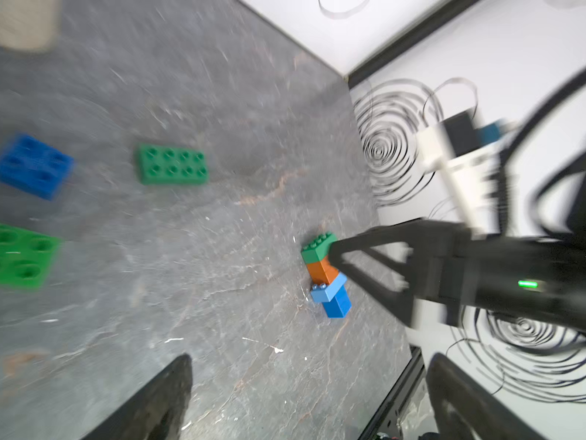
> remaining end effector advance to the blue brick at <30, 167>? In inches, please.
5 in
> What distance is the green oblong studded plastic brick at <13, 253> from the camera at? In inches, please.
6 in
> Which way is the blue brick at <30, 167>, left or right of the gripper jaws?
left
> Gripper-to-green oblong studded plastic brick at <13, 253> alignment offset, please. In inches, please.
left by 7 in / up by 0 in
